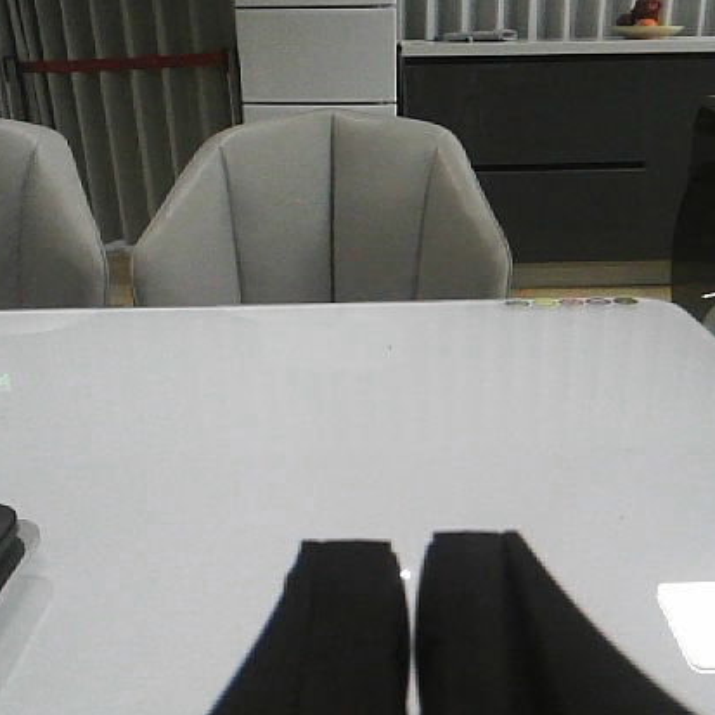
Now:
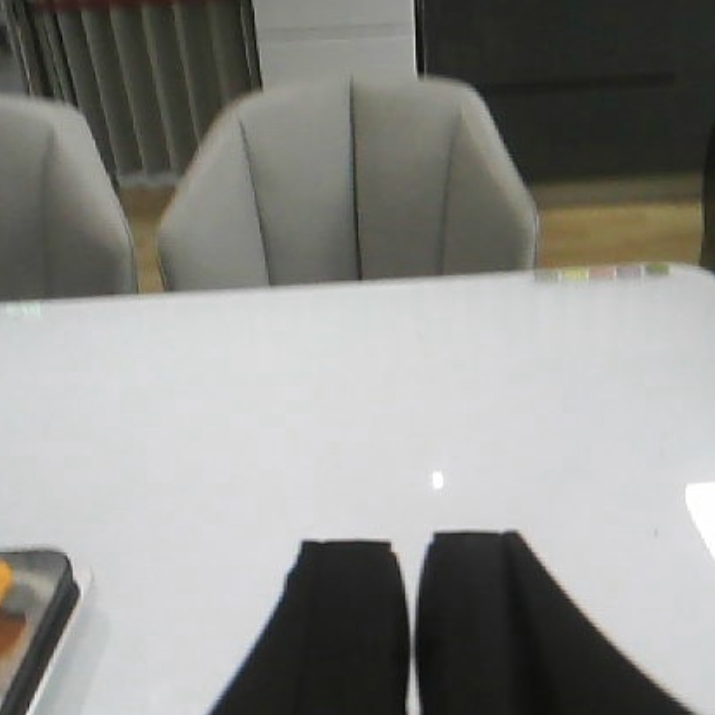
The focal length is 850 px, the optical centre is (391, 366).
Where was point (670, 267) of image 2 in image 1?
[639, 300]
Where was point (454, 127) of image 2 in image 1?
[431, 164]
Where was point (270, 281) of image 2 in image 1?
[244, 303]
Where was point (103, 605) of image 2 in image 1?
[48, 571]
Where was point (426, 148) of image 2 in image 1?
[404, 184]
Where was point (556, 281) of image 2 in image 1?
[528, 308]
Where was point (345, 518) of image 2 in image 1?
[306, 497]
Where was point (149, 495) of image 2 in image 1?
[105, 473]
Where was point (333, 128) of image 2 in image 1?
[313, 163]
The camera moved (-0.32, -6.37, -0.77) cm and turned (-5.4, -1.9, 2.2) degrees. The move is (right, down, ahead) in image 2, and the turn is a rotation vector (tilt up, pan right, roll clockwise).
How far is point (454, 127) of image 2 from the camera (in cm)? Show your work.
Match in image 1: (431, 164)
Lens distortion: small
Corrected for the turn = (431, 164) rotated by (5.4, 1.9, -2.2) degrees = (451, 75)
Disparity in y = 75 − 127 = -52 px
Pixels from centre = 75 − 366 = -291 px
Depth = (focal length × move down − pixels from centre × move ahead) ÷ disparity = (850 × (-6.37) − (-291) × (-0.77)) ÷ (-52) = (-5414.5 − 224.07) ÷ (-52) = -5638.57 ÷ (-52) = 108.4 cm
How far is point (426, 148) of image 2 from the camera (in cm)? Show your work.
Match in image 1: (404, 184)
Lens distortion: small
Corrected for the turn = (404, 184) rotated by (5.4, 1.9, -2.2) degrees = (424, 97)
Disparity in y = 97 − 148 = -51 px
Pixels from centre = 97 − 366 = -269 px
Depth = (focal length × move down − pixels from centre × move ahead) ÷ disparity = (850 × (-6.37) − (-269) × (-0.77)) ÷ (-51) = (-5414.5 − 207.13) ÷ (-51) = -5621.63 ÷ (-51) = 110.2 cm
